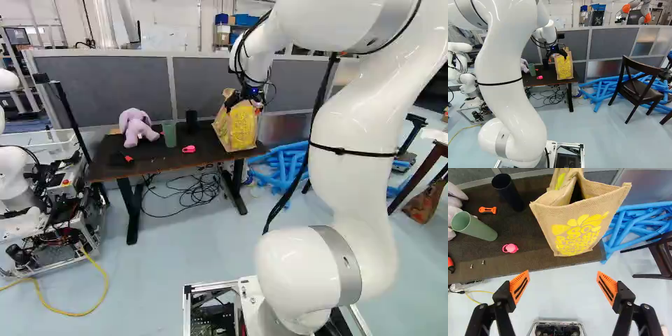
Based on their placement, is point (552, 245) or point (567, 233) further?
point (552, 245)

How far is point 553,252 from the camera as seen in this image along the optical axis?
0.477 m

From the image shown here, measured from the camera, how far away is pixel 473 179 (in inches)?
19.70

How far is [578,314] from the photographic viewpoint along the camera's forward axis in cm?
101.4

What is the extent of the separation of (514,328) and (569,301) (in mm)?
717

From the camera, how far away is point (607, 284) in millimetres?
139

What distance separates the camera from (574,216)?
0.187 meters

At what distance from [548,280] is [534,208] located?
3.263 feet

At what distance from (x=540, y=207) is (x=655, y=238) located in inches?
59.90

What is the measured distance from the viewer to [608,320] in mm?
1010

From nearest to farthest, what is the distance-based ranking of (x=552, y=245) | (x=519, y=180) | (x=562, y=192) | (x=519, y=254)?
(x=562, y=192)
(x=552, y=245)
(x=519, y=254)
(x=519, y=180)

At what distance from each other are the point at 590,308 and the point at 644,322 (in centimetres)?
113.5

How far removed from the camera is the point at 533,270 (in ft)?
1.500

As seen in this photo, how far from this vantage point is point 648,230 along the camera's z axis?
43.69 inches

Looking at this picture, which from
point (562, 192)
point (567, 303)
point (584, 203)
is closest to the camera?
point (584, 203)

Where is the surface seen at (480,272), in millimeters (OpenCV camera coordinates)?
(-456, 98, 448)

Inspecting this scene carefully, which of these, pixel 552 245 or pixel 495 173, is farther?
pixel 495 173

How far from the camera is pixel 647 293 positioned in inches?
42.24

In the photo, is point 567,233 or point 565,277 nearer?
point 567,233

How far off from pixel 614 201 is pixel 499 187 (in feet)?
1.645

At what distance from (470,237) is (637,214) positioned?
1.670 metres

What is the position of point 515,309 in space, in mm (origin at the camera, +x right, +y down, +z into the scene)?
(-580, 669, 1004)

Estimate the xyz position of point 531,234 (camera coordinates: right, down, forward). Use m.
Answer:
(-0.186, -0.118, 0.488)
